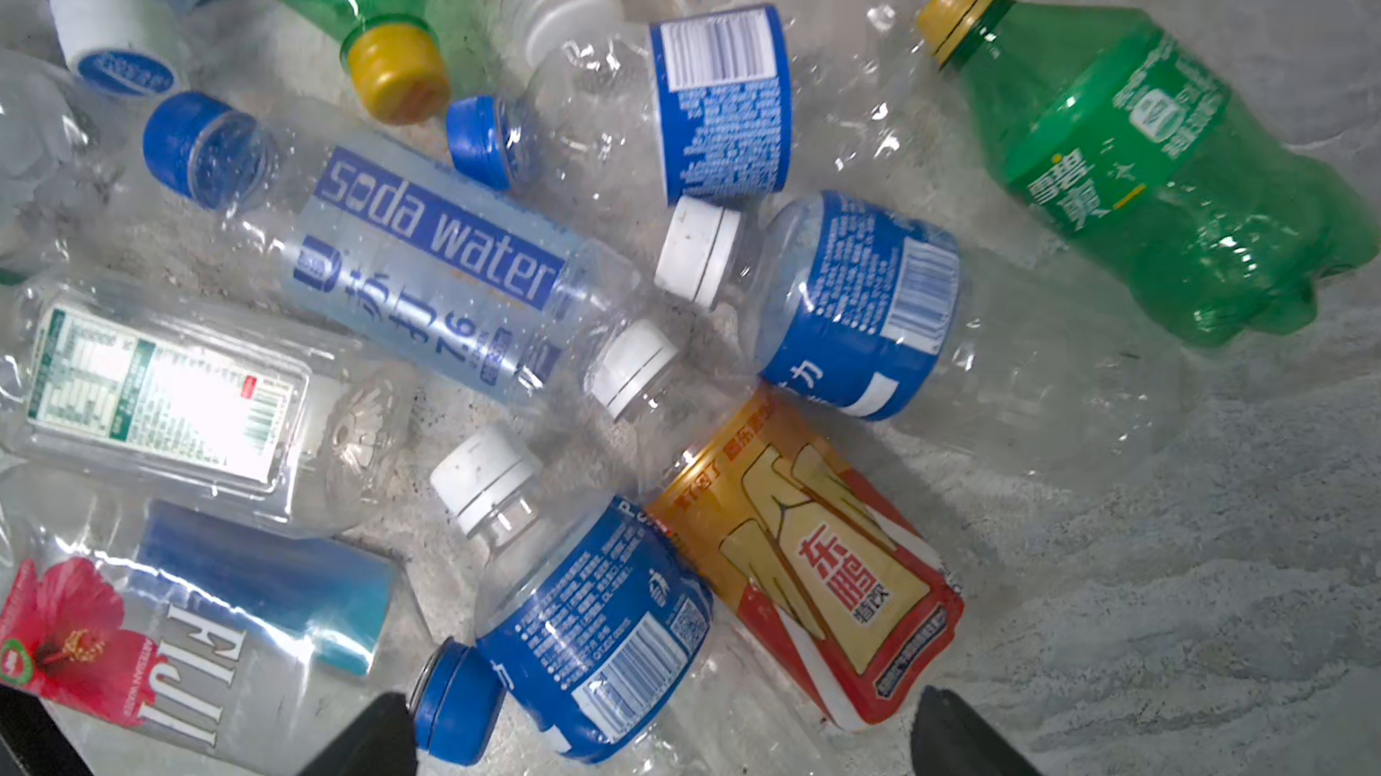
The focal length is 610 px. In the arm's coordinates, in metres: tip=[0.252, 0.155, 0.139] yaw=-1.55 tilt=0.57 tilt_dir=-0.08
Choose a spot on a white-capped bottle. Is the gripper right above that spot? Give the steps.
White-capped bottle: at (595, 626)
Going straight down, the gripper lands at: (636, 601)
Gap right in the picture ≈ -0.011 m
Gap up in the picture ≈ -0.005 m
Picture right, in the arm's axes = (cos(yaw), sin(yaw)) = (cos(-1.55), sin(-1.55)) = (0.021, -1.000)
Picture up, in the arm's axes = (-sin(yaw), cos(yaw)) = (1.000, 0.021)
Move = gap right · picture right + gap up · picture up = -0.011 · (0.021, -1.000) + (-0.005) · (1.000, 0.021) = (-0.005, 0.011) m
Goal = tip + move = (0.252, 0.155) + (-0.005, 0.011) = (0.247, 0.166) m
Distance to move = √((-0.005)² + 0.011²) = 0.012 m
Lined up (within 0.02 m)? 0.012 < 0.02, so yes
